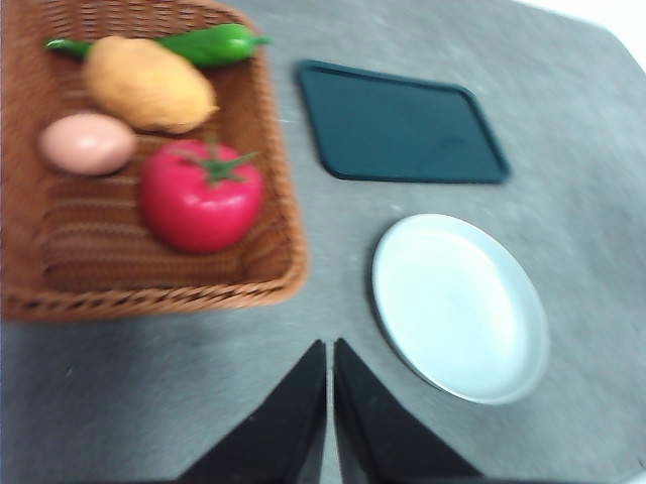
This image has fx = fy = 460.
How far must you still advance to be level with the wicker basket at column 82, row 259 in cm?
Answer: Roughly 18.6 centimeters ahead of the tips.
Current distance from fingertips to the plate at column 462, row 318 in cm?
Answer: Around 33.8 centimeters, I'd say.
Determine the left-right offset of the wicker basket from the fingertips. I need it in cm.
Answer: I'd say 17.1 centimeters left.
State the distance between the gripper fingertips and the tomato. I need it in cm.
Answer: About 20.0 centimeters.
